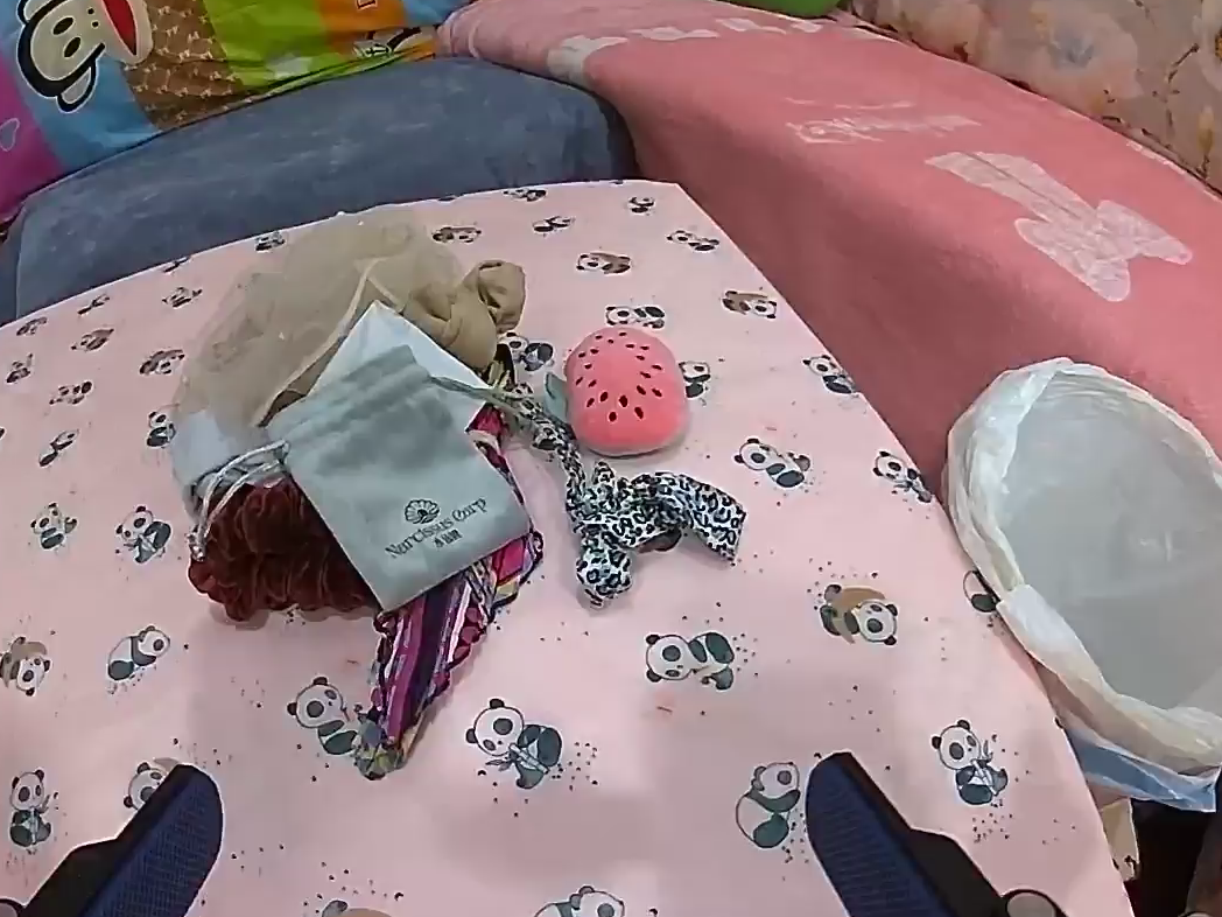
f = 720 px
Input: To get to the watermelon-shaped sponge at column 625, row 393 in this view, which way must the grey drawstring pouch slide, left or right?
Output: Right
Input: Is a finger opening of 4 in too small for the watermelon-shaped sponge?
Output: No
